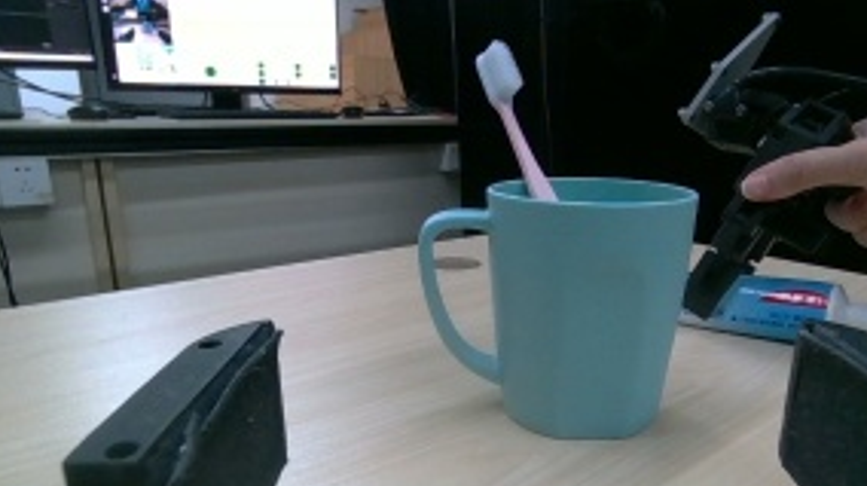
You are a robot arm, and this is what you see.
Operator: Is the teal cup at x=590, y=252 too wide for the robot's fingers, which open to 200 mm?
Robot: no
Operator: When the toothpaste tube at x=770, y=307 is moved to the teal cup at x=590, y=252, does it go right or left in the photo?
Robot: left
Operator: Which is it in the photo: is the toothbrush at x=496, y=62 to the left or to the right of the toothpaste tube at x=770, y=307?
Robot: left
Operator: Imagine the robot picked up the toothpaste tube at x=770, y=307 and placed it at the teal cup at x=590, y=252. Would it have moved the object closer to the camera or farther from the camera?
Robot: closer
